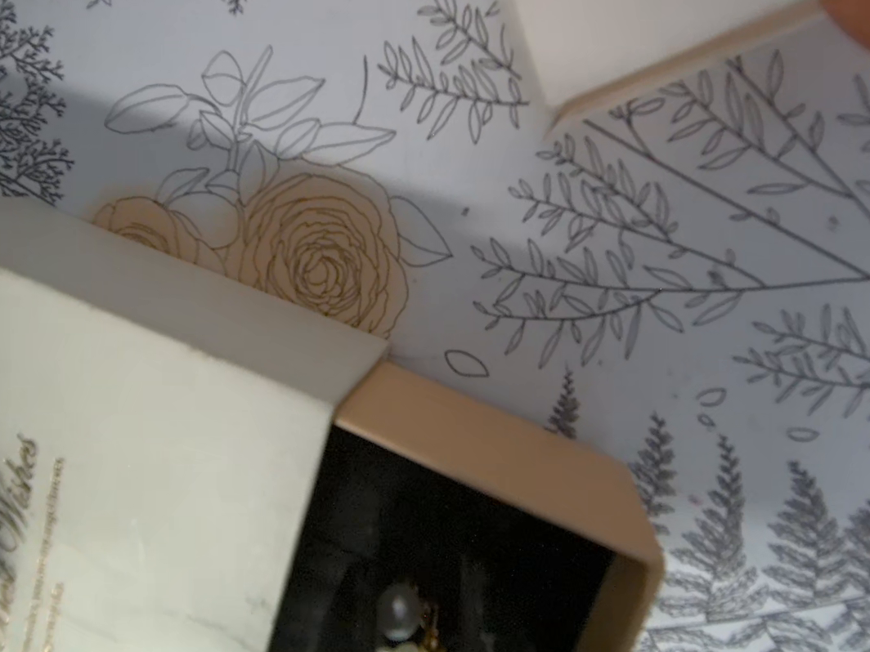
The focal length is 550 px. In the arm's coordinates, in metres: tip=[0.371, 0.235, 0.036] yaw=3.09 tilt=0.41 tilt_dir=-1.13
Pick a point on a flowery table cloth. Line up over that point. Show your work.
Flowery table cloth: pixel (832, 283)
Where the gripper would land: (416, 591)
Gap right in the picture: about 0.071 m
Gap up in the picture: about 0.050 m
Picture right, in the arm's axes = (cos(yaw), sin(yaw)) = (cos(3.09), sin(3.09)) = (-0.999, 0.052)
Picture up, in the arm's axes = (-sin(yaw), cos(yaw)) = (-0.052, -0.999)
Move = gap right * picture right + gap up * picture up = 0.071 * (-0.999, 0.052) + 0.050 * (-0.052, -0.999) = (-0.074, -0.046) m
Goal = tip + move = (0.371, 0.235) + (-0.074, -0.046) = (0.297, 0.189) m
Distance to move = sqrt((-0.074)^2 + (-0.046)^2) = 0.087 m
Already lined up (within 0.02 m)? 0.087 >= 0.02, so no
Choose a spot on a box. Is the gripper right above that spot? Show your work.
Box: pixel (74, 399)
Where the gripper would land: (416, 591)
Gap right in the picture: about -0.054 m
Gap up in the picture: about 0.032 m
Picture right, in the arm's axes = (cos(yaw), sin(yaw)) = (cos(3.09), sin(3.09)) = (-0.999, 0.052)
Picture up, in the arm's axes = (-sin(yaw), cos(yaw)) = (-0.052, -0.999)
Move = gap right * picture right + gap up * picture up = -0.054 * (-0.999, 0.052) + 0.032 * (-0.052, -0.999) = (0.052, -0.035) m
Goal = tip + move = (0.371, 0.235) + (0.052, -0.035) = (0.423, 0.200) m
Distance to move = sqrt(0.052^2 + (-0.035)^2) = 0.063 m
Lined up (within 0.02 m)? 0.063 >= 0.02, so no
